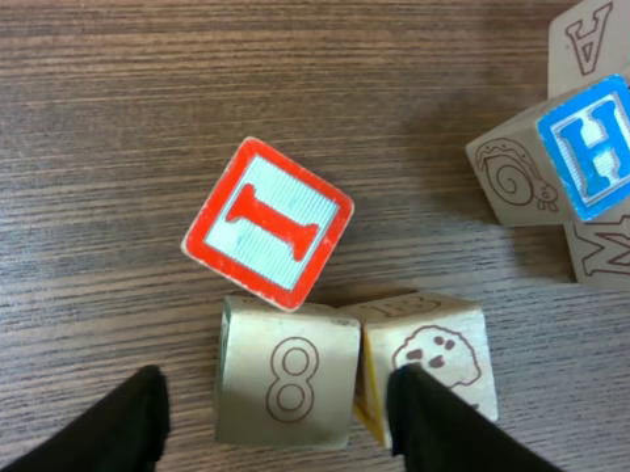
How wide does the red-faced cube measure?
about 2.9 centimeters
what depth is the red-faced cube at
about 9.5 centimeters
